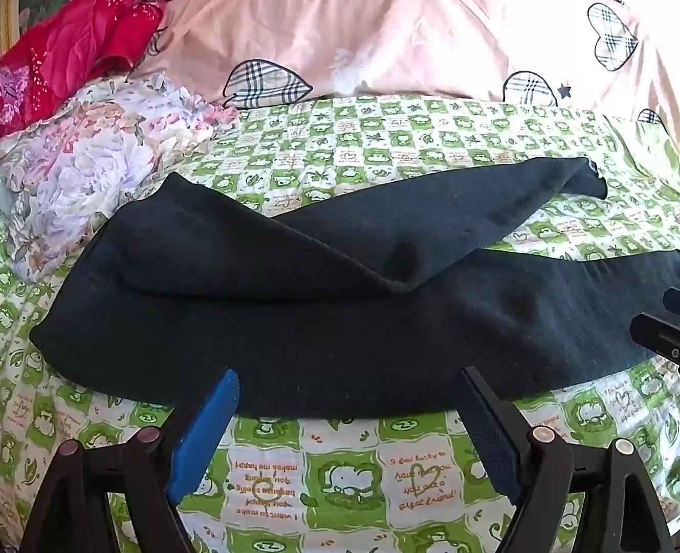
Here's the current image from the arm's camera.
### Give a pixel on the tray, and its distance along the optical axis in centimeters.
No tray in view, so I can't say.

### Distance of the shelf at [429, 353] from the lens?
I don't see any shelf in this image.

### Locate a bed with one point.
[352, 493]

